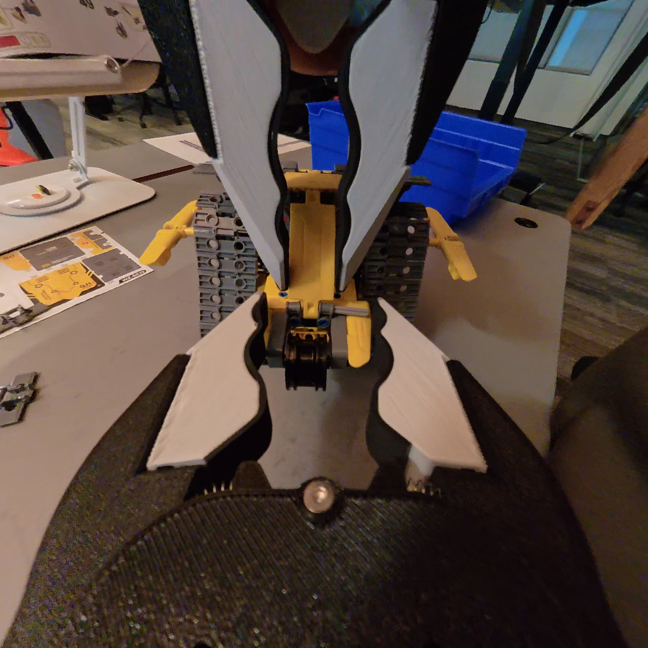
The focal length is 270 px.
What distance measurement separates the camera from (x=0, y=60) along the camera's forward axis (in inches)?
8.65

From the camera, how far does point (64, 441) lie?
165 millimetres

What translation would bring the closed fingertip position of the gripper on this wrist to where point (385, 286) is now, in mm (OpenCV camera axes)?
(40, -10, 25)

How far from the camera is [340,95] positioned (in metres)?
0.094

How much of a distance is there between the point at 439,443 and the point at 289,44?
0.508ft

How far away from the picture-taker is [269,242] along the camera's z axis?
11.7cm

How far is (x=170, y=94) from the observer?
384.8 centimetres

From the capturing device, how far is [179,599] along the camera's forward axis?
0.040 meters

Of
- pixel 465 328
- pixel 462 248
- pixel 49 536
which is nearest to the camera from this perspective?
pixel 49 536

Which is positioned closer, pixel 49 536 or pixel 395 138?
pixel 395 138

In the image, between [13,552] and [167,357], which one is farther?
[167,357]

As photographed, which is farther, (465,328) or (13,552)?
(465,328)

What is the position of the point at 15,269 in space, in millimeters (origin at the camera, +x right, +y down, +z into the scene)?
(-298, -52, 262)

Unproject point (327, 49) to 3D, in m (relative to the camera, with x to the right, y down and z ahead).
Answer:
(0.002, -0.113, 0.112)

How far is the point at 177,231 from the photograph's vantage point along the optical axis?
0.574 ft

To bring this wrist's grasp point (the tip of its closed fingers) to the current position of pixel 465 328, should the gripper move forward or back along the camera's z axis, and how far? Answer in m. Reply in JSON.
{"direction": "forward", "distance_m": 0.109}

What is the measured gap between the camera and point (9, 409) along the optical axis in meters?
0.172

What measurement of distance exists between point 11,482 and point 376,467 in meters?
0.205

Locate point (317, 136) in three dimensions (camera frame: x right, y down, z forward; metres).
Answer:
(-0.010, -0.306, 0.445)

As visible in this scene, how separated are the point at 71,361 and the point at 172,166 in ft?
1.347

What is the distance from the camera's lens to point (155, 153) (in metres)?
0.510

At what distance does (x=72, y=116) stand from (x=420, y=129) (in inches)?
17.35

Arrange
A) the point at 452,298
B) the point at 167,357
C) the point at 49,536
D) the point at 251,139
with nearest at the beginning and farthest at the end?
the point at 251,139 < the point at 49,536 < the point at 167,357 < the point at 452,298

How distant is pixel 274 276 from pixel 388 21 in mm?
95

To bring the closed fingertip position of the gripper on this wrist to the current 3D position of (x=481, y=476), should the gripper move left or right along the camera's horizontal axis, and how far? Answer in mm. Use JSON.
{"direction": "right", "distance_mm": 35}

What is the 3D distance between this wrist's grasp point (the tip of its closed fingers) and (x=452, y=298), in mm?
195

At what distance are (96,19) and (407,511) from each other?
45.8cm
